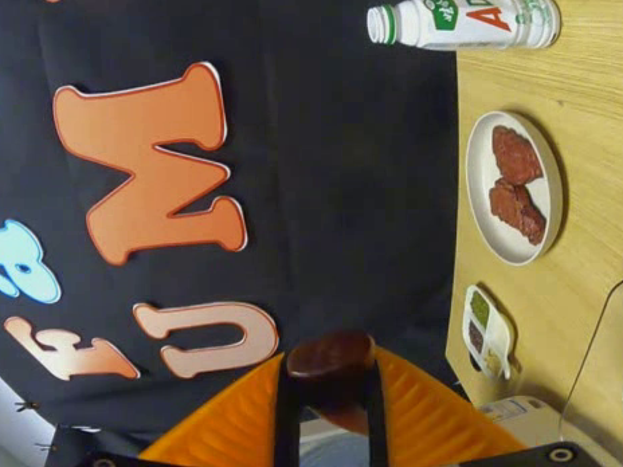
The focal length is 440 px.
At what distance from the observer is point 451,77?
676 millimetres

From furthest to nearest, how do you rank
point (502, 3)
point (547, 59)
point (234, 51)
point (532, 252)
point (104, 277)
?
point (104, 277) > point (234, 51) > point (532, 252) > point (547, 59) > point (502, 3)

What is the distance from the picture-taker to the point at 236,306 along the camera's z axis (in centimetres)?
92.9

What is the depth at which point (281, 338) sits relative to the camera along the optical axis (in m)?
1.01

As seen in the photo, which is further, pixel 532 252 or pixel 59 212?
pixel 59 212

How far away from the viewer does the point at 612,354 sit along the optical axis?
351mm

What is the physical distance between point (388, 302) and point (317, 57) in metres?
0.64

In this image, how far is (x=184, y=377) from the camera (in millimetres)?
1059

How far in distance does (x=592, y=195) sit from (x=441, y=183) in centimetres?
44.8

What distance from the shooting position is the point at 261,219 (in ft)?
2.64

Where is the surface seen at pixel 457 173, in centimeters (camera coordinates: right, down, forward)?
(28.2, -12.5, 78.8)

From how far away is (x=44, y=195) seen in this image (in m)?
0.73

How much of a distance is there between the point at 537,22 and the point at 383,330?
0.88 metres

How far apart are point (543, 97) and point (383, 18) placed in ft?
0.70

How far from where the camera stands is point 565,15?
0.31 m

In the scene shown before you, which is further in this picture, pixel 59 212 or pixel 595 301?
pixel 59 212

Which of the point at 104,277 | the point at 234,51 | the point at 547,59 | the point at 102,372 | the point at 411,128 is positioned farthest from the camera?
the point at 102,372

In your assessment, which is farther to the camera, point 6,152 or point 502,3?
point 6,152

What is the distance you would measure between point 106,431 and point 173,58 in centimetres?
125.0

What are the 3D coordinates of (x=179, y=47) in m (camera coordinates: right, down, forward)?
(-0.218, -0.330, 0.604)

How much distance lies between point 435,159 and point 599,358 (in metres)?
0.52

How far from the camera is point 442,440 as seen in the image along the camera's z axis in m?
0.09

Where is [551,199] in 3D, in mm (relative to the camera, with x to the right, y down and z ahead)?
(251, -32, 399)
